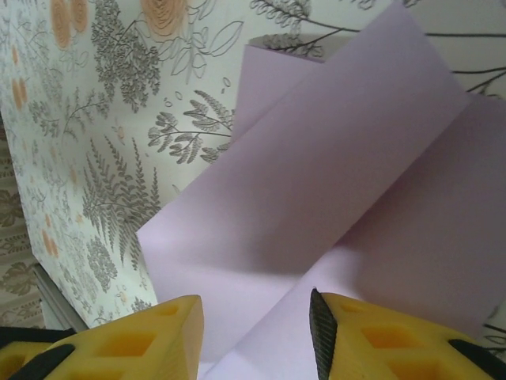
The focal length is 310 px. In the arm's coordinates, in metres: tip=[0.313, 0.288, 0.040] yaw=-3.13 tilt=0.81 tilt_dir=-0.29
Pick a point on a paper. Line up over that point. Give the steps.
Paper: pixel (331, 182)
Spot straight below the gripper: (287, 290)
Gap right in the picture ≈ 0.012 m
Gap up in the picture ≈ 0.038 m
Picture right, in the arm's axes = (cos(yaw), sin(yaw)) = (cos(-3.13), sin(-3.13)) = (-1.000, -0.012)
Picture up, in the arm's axes = (-sin(yaw), cos(yaw)) = (0.012, -1.000)
Move = gap right * picture right + gap up * picture up = 0.012 * (-1.000, -0.012) + 0.038 * (0.012, -1.000) = (-0.012, -0.038) m
New position = tip + move = (0.313, 0.288) + (-0.012, -0.038) = (0.301, 0.250) m
Length of the move = sqrt((-0.012)^2 + (-0.038)^2) = 0.040 m
Lined up before the move (within 0.02 m)? 0.040 >= 0.02, so no
